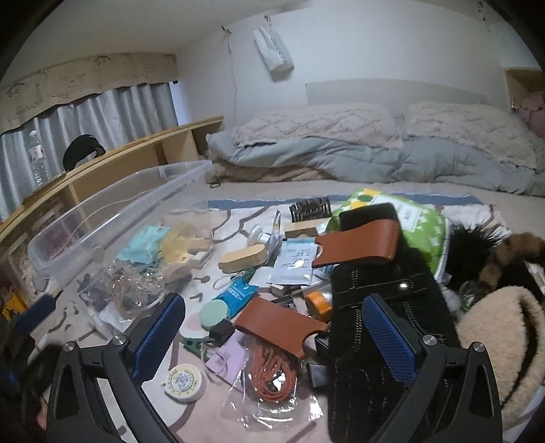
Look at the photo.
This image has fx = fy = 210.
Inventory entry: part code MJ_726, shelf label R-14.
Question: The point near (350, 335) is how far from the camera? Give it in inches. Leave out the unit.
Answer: 6.3

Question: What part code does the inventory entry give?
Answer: MJ_726

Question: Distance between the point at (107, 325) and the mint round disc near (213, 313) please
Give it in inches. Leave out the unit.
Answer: 8.0

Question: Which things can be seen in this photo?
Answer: There is a clear plastic bin, a pile of small items, brown leather-like pieces, a black bag-like item, a bed with pillows, a wooden shelf and curtains.

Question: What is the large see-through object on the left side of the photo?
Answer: It is a clear plastic storage bin.

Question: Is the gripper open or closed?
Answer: The gripper is open, with its black fingers spread apart.

